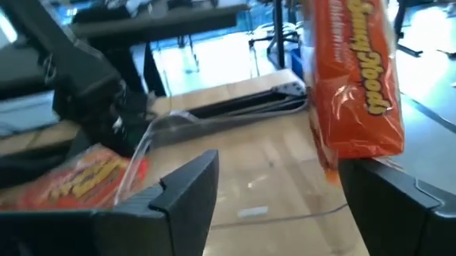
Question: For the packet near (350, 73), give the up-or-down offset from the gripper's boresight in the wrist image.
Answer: 3.6 centimeters up relative to the gripper axis.

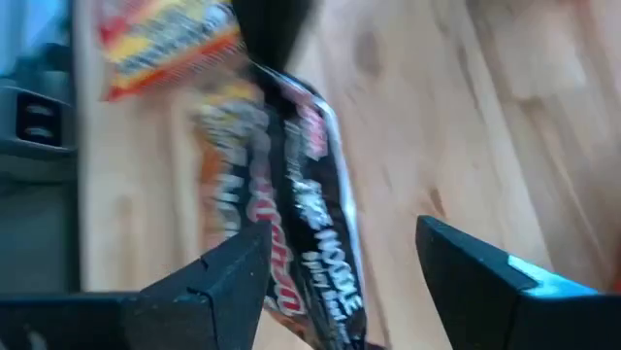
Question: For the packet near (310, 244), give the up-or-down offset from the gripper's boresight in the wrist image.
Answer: 0.8 centimeters down relative to the gripper axis.

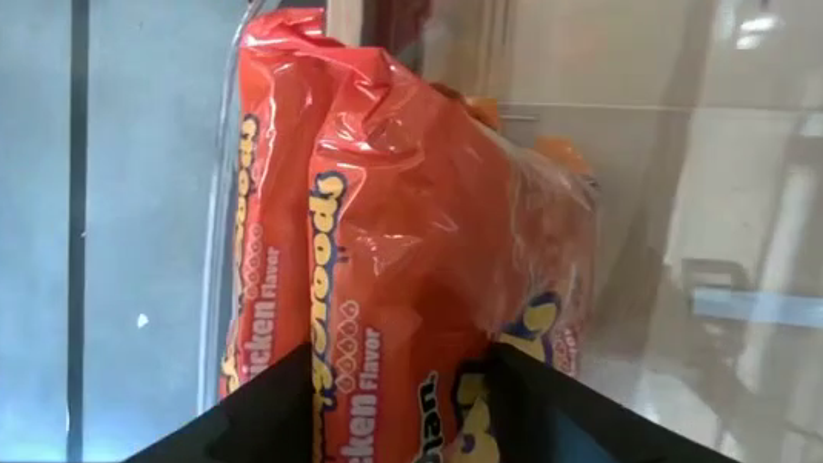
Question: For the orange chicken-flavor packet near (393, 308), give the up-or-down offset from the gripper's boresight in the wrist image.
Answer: 2.4 centimeters up relative to the gripper axis.

